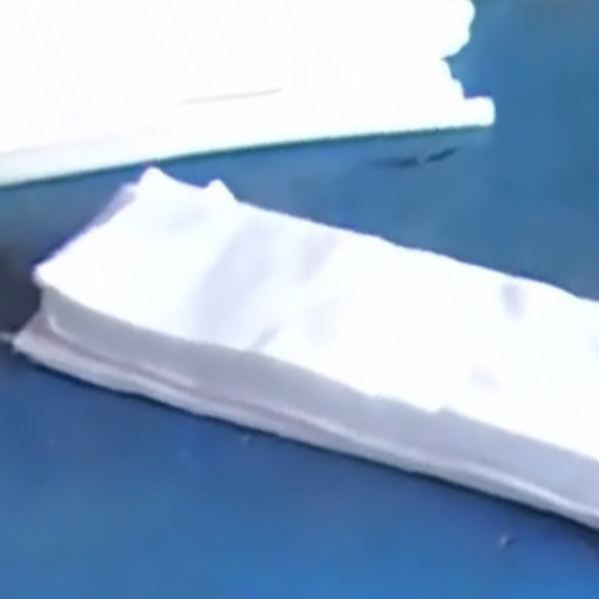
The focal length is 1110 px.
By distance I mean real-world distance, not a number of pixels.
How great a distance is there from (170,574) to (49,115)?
12.00 inches

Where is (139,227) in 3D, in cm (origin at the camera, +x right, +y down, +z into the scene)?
(-7.3, -3.3, 53.6)

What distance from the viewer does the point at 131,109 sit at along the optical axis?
2.128ft

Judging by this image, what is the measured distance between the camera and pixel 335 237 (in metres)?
0.522

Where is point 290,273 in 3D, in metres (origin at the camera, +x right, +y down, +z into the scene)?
(-0.004, -0.012, 0.512)

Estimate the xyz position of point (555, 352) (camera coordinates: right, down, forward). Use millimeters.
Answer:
(110, 23, 467)

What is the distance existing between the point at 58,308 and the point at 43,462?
6.9 centimetres

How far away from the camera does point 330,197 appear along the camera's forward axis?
0.615m

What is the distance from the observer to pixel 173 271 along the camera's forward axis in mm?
522

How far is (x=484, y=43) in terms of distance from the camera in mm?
660

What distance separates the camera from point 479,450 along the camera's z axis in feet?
1.419

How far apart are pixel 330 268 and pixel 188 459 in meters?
0.106

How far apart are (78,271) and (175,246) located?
1.75 inches

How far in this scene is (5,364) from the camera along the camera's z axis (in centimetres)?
52.8

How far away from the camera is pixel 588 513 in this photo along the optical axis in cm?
42.1

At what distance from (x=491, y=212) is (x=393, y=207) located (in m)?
0.054

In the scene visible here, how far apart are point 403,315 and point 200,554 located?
0.132m

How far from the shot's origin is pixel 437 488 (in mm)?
453

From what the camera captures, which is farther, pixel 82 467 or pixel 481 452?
pixel 82 467
